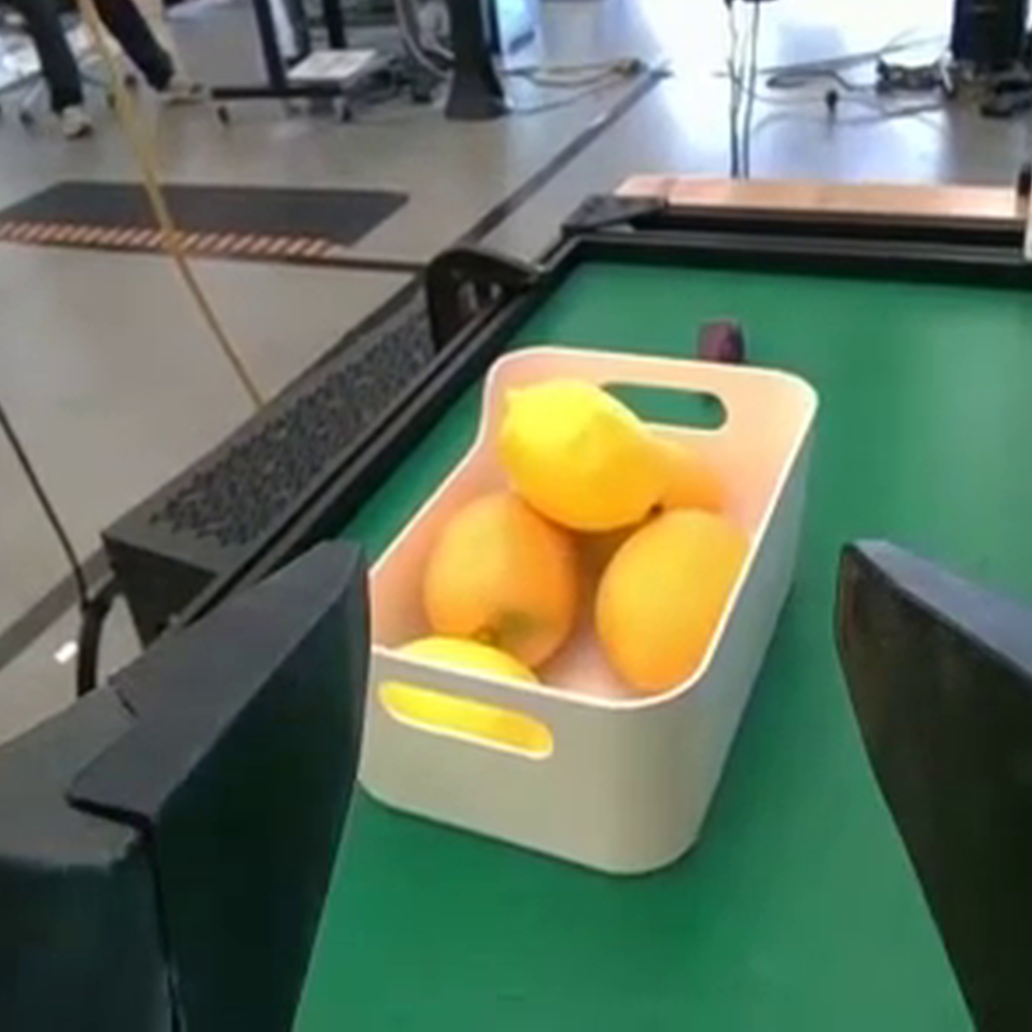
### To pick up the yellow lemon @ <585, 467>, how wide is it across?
5.9 centimetres.

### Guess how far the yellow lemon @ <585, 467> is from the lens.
40.7 centimetres.

